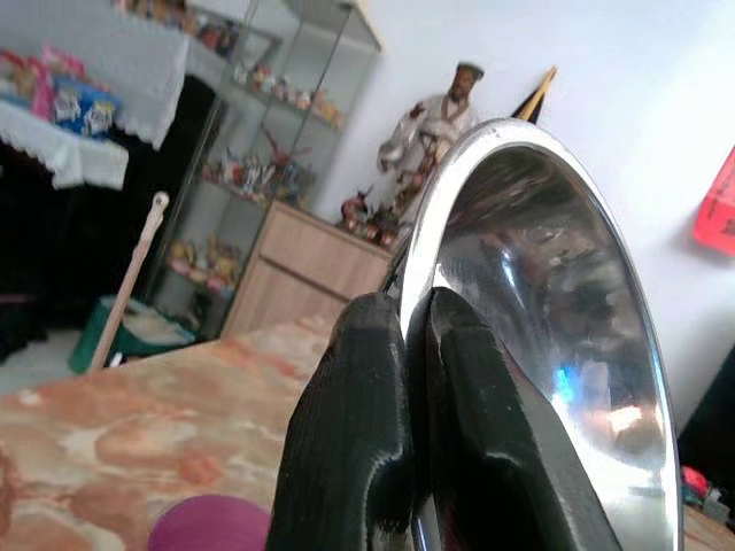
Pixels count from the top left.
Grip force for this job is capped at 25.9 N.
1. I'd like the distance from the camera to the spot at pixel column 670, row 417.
19.0 cm
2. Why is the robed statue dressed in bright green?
It isn't; its robe is whitish.
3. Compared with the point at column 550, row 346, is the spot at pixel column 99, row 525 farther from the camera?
yes
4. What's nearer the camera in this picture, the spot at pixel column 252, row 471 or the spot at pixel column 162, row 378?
the spot at pixel column 252, row 471
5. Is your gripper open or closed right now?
Closed on an object.
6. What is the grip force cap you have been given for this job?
The grip force is capped at 25.9 N.
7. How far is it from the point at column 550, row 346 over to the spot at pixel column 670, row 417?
5.6 cm
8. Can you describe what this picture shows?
Black gripper fingers pinch a shiny rounded metal object above a marbled surface, with a glass cabinet of figurines and a robed statue in the background.
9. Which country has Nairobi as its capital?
Nairobi is the capital of Kenya.
